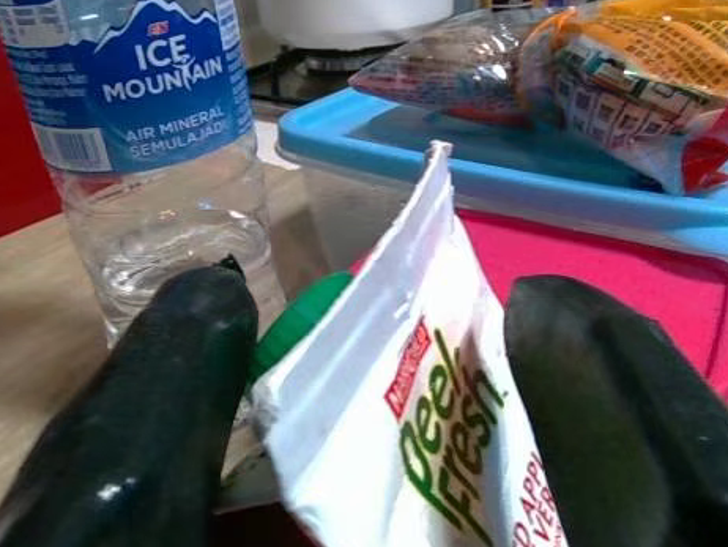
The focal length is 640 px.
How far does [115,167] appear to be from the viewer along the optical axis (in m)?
0.16

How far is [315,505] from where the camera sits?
71 mm

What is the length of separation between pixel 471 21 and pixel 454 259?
14.5 cm

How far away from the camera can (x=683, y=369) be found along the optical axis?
71 mm

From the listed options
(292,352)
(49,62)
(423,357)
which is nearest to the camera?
(292,352)

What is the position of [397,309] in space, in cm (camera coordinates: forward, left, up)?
(9.6, -0.5, -0.5)

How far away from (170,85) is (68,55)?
0.03 meters

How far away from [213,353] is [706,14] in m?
0.17

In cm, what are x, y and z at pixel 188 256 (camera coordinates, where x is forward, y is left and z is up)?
(17.6, 4.9, 0.5)

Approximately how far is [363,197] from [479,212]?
0.06 meters

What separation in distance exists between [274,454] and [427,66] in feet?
0.59

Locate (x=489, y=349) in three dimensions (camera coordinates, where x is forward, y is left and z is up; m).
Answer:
(0.117, -0.022, -0.013)

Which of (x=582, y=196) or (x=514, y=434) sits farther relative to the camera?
(x=582, y=196)

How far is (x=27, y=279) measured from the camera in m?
0.29

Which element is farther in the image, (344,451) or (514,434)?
(514,434)

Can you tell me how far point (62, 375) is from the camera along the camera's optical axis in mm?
231

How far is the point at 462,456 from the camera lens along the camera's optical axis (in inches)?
3.97

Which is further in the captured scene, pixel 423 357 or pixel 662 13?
pixel 662 13

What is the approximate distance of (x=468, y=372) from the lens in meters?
0.11

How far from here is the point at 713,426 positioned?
0.211ft

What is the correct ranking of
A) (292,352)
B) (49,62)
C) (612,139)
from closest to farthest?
(292,352), (49,62), (612,139)

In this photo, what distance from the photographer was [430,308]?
0.10m
